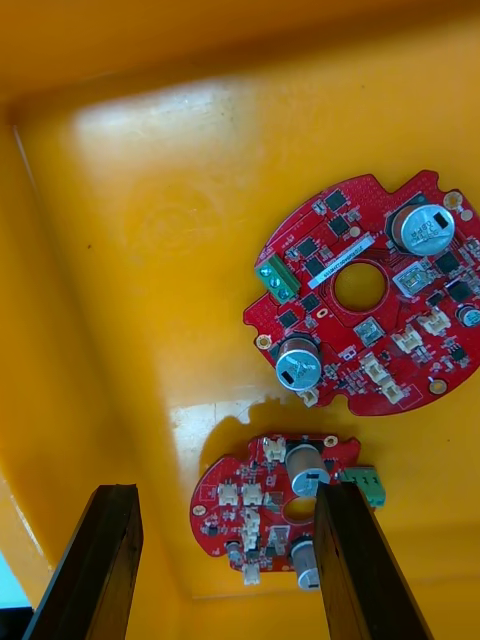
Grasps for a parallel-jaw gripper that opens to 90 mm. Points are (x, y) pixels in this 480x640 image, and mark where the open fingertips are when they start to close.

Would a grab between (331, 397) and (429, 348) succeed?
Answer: No

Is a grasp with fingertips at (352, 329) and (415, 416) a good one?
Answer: Yes

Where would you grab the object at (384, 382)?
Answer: [[341, 312], [413, 438]]

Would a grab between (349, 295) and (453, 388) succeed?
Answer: Yes

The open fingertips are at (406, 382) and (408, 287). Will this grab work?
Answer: No

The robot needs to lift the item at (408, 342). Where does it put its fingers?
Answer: [[394, 299], [442, 356]]

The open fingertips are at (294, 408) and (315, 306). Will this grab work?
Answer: Yes

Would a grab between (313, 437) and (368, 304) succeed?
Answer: No

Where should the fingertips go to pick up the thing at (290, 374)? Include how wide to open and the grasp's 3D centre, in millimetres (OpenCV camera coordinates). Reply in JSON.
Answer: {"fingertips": [[251, 357], [349, 359]], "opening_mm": 38, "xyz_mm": [27, 19, 152]}

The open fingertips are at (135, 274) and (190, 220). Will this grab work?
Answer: No

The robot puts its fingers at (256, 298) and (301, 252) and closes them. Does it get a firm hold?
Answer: Yes

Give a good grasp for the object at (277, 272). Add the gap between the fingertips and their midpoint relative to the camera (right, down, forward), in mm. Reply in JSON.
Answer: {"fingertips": [[245, 299], [314, 249]], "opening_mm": 31, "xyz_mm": [18, -13, 146]}

